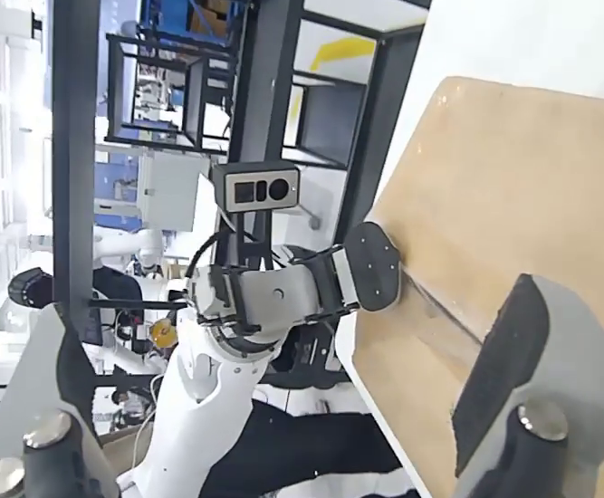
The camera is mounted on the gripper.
### How far off is pixel (x=330, y=441) from pixel (x=387, y=325), in centimetres? Roughly is fine.
Roughly 88 centimetres in a straight line.

### Could you work out the distance between pixel (x=564, y=53) and pixel (x=401, y=310), in centimetres? Roughly is fine.
That's roughly 29 centimetres.

### Does pixel (x=387, y=325) appear closer to the camera than pixel (x=330, y=441) in this picture? Yes or no?
Yes

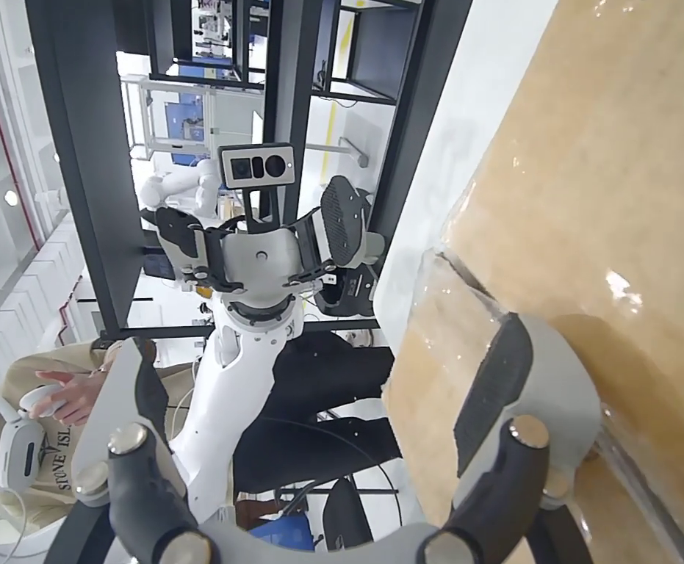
### How far off is pixel (x=534, y=279) from pixel (x=631, y=471), in centimetres? Roughly is fine.
Roughly 6 centimetres in a straight line.

### Could you work out the distance between pixel (x=417, y=530) and pixel (x=585, y=294), in centimetres? Roughly is fine.
That's roughly 8 centimetres.

### Does pixel (x=417, y=530) appear closer to the camera than pixel (x=605, y=224) in this picture? Yes or no?
Yes

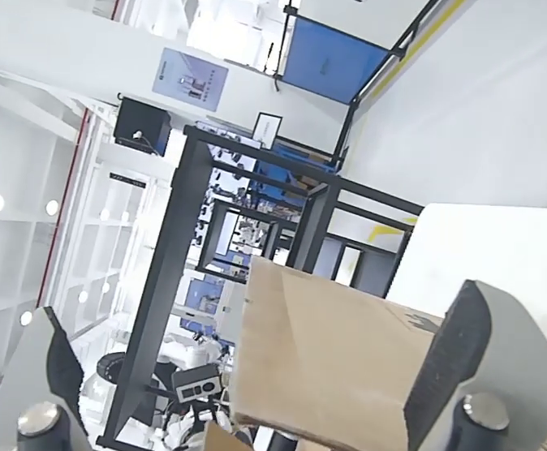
### How far off is pixel (x=543, y=295) from pixel (x=21, y=431), in centimetres? Roughly is fine.
Roughly 44 centimetres in a straight line.

### Could you work out the distance between pixel (x=524, y=430) and pixel (x=480, y=221), in centimetres? Roughly is fine.
That's roughly 53 centimetres.

### Does pixel (x=480, y=221) appear closer to the camera than pixel (x=524, y=430) in this picture? Yes or no?
No

